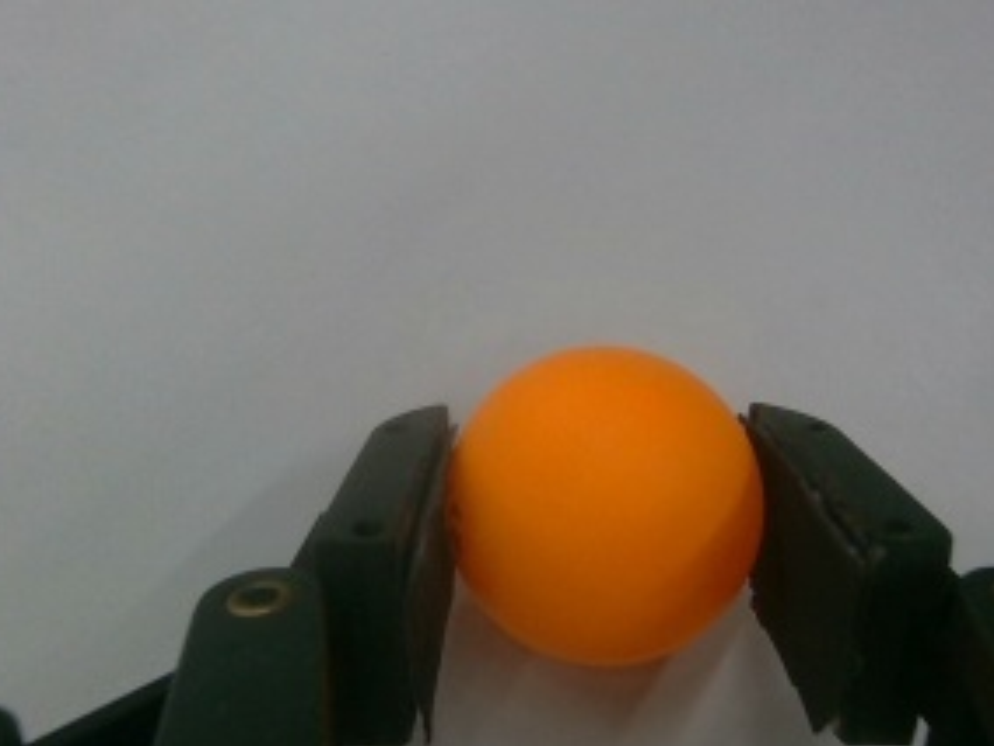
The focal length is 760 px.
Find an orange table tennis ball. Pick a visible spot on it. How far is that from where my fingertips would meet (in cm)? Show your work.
Where the fingertips would meet: at (590, 471), depth ≈ 11.4 cm
Orange table tennis ball: at (603, 481), depth ≈ 7.1 cm
Ahead = object depth - fingertip depth = 7.1 - 11.4 = -4.3 cm
Right of the fingertips ≈ -0.2 cm
Down from the fingertips ≈ -0.2 cm
Total distance = √(ahead² + right² + down²) = √((-4.3)² + (-0.2)² + (-0.2)²) = 4.3 cm
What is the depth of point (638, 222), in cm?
15.8
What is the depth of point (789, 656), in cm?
8.2
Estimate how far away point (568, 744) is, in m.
0.101
